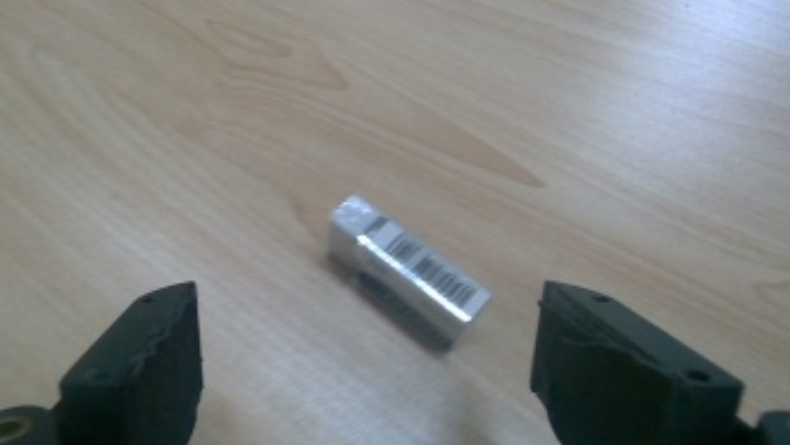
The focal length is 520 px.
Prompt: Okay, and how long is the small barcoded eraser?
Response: 4.2 cm.

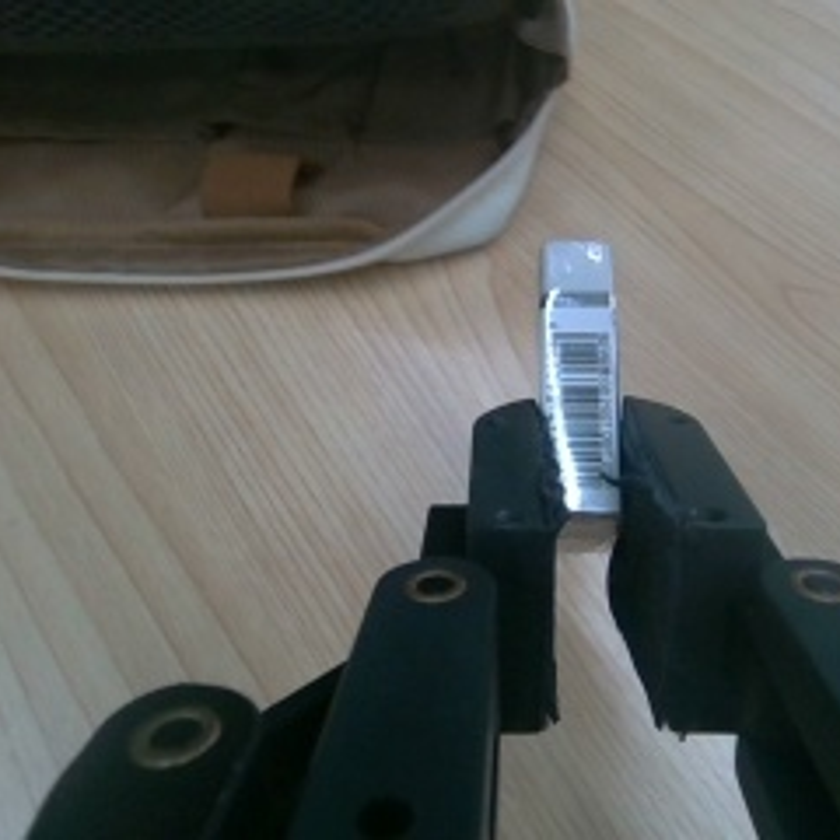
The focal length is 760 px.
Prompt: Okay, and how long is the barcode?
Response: 1.9 cm.

